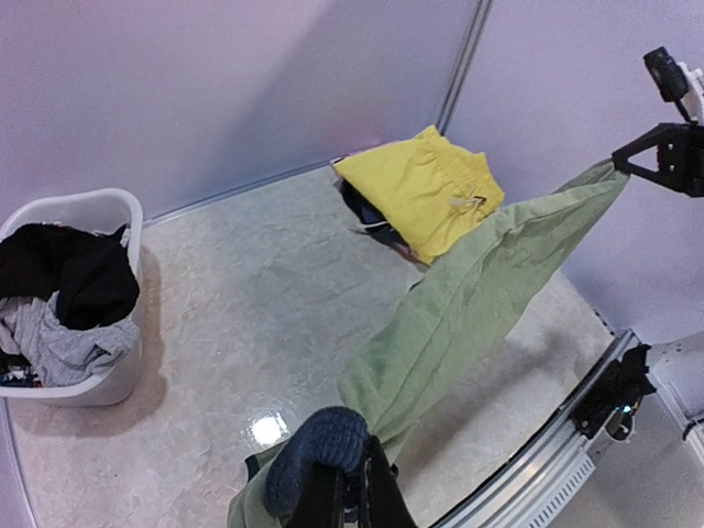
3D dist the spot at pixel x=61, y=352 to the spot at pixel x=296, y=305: 380 millimetres.
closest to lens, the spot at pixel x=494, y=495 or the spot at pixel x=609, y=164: The spot at pixel x=609, y=164.
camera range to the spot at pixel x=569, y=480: 489 millimetres.
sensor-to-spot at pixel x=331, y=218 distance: 755 millimetres.
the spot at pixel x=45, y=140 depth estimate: 440 millimetres.
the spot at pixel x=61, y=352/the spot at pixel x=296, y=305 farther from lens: The spot at pixel x=296, y=305.
